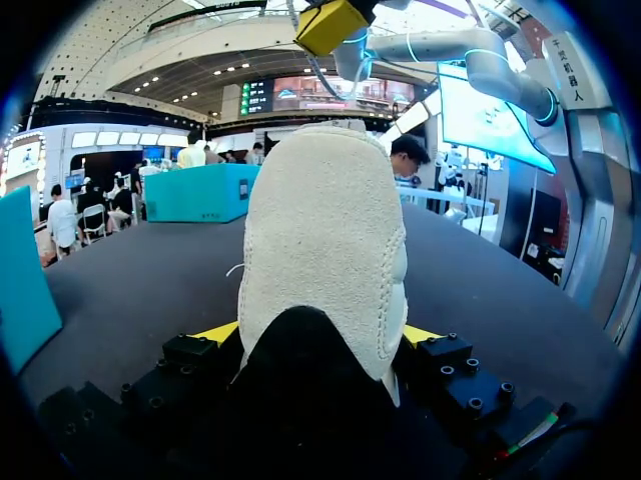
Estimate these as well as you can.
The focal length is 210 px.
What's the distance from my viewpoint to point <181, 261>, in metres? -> 0.250
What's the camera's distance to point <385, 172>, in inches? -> 2.8
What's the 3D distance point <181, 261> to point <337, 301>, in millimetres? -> 269
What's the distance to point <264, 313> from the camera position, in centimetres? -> 6.7
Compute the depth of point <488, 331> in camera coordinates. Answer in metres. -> 0.130
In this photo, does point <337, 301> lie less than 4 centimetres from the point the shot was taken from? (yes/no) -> no
